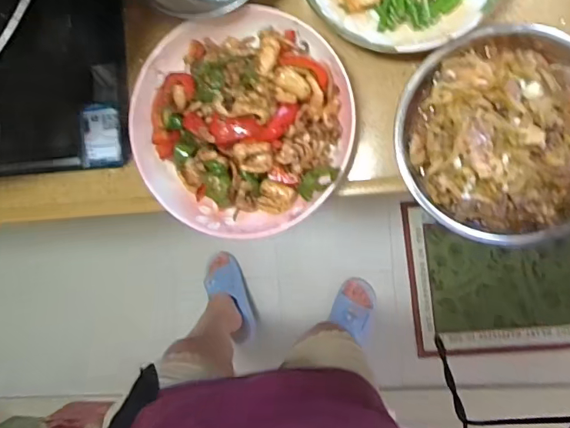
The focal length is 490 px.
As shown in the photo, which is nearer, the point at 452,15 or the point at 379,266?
the point at 452,15

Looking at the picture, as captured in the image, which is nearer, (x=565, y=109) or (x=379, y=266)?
(x=565, y=109)

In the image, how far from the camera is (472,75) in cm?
41.5

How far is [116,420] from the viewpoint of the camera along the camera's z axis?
0.318m

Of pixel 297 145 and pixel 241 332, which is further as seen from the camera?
pixel 241 332

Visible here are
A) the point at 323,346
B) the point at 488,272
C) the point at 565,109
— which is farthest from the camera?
the point at 488,272

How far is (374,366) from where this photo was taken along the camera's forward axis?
3.873 ft

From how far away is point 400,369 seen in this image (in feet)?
3.843

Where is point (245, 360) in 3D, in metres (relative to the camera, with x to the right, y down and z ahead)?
(-0.097, 0.359, 1.213)

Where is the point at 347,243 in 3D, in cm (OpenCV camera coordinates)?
(15.8, 7.5, 122.0)

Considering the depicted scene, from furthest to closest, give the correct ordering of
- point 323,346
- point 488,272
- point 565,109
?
point 488,272, point 323,346, point 565,109

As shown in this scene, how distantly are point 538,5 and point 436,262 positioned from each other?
826 mm

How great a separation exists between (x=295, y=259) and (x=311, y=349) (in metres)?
0.522

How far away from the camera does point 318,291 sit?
1233 mm

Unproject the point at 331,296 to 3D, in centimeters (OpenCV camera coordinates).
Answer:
(11.7, 20.8, 122.4)

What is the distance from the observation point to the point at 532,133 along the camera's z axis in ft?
1.318

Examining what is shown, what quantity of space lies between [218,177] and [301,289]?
82.4 centimetres

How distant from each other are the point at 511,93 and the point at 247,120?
23.5 centimetres

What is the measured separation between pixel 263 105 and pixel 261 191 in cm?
7.9

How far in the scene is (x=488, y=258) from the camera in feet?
3.783

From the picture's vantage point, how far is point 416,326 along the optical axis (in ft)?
3.880

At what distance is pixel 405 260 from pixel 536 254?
307 mm

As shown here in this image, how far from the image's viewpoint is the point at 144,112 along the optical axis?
0.478 m
